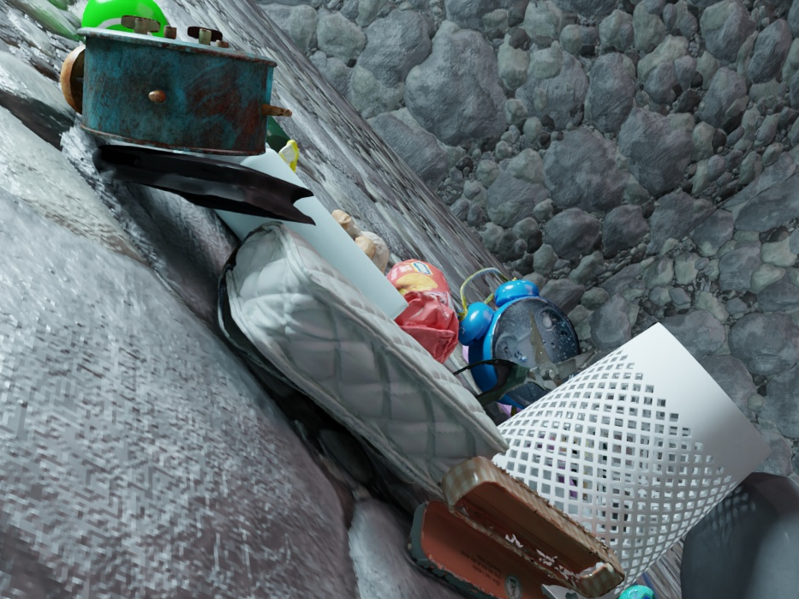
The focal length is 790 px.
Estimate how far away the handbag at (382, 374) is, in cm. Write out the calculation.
Edges: (248, 234), (497, 455)
True size across the view ≈ 21.1 cm
Size in pixels = sqrt((497 - 248)^2 + (455 - 234)^2) = 333 px
Depth = focal length * true size / size in pixels = 790 * 21.1 / 333 = 50.1 cm
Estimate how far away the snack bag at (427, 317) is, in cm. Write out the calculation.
Edges: (411, 259), (440, 363)
True size across the view ≈ 10.6 cm
Size in pixels = sqrt((440 - 411)^2 + (363 - 259)^2) = 108 px
Depth = focal length * true size / size in pixels = 790 * 10.6 / 108 = 77.5 cm
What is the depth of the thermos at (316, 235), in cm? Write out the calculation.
Edges: (248, 156), (390, 317)
True size across the view ≈ 16.4 cm
Size in pixels = sqrt((390 - 248)^2 + (317 - 156)^2) = 215 px
Depth = focal length * true size / size in pixels = 790 * 16.4 / 215 = 60.3 cm
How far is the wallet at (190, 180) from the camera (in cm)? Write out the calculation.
Edges: (92, 156), (312, 196)
True size across the view ≈ 13.9 cm
Size in pixels = sqrt((312 - 92)^2 + (196 - 156)^2) = 224 px
Depth = focal length * true size / size in pixels = 790 * 13.9 / 224 = 49.0 cm
